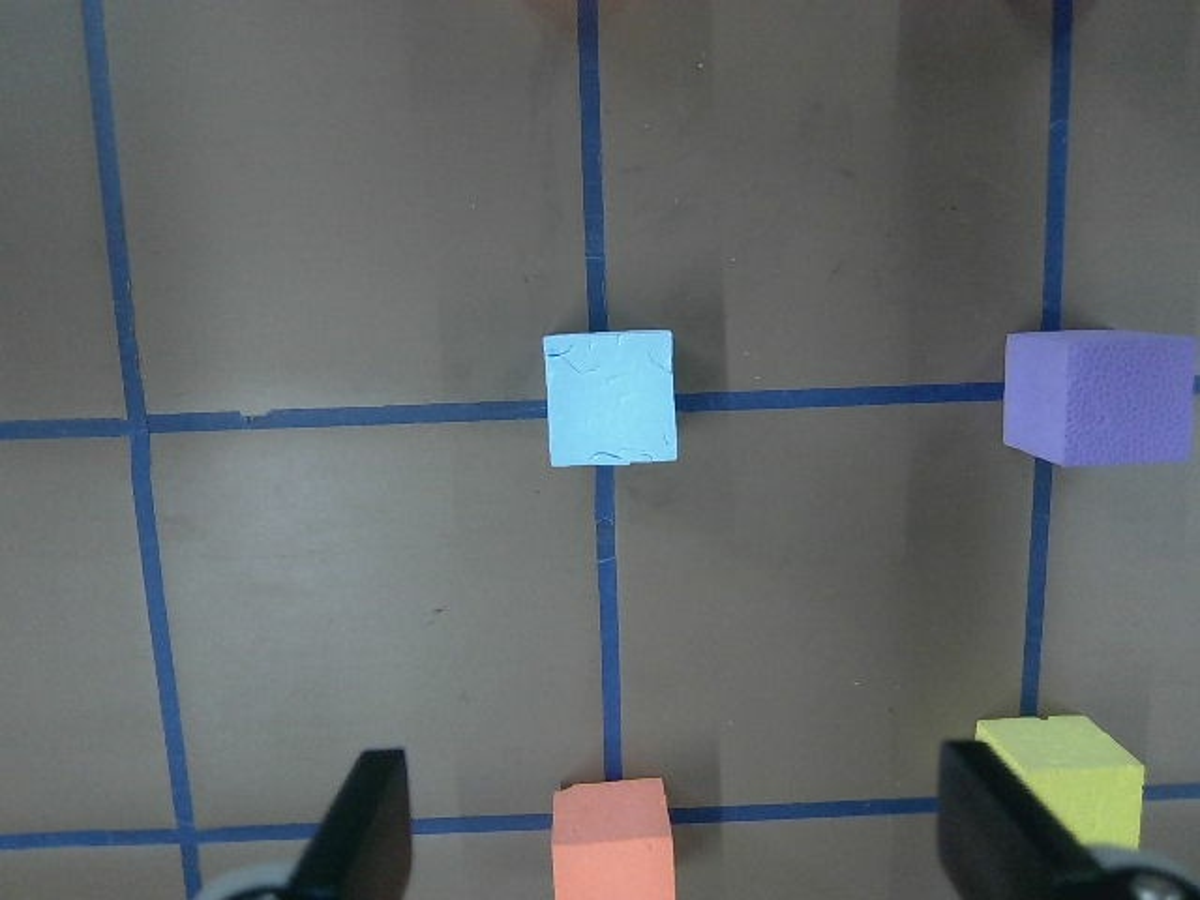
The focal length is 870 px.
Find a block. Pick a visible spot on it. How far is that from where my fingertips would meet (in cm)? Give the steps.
Where the fingertips would meet: at (668, 764), depth ≈ 16.0 cm
Block: at (610, 379), depth ≈ 39.9 cm
Forward = object depth − fingertip depth = 39.9 − 16.0 = 23.9 cm
Right of the fingertips ≈ -0.9 cm
Down from the fingertips ≈ -9.0 cm
Distance = √(forward² + right² + down²) = √(23.9² + (-0.9)² + (-9.0)²) = 25.6 cm
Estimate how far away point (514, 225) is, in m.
0.445
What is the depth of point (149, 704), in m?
0.484
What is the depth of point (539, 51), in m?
0.430
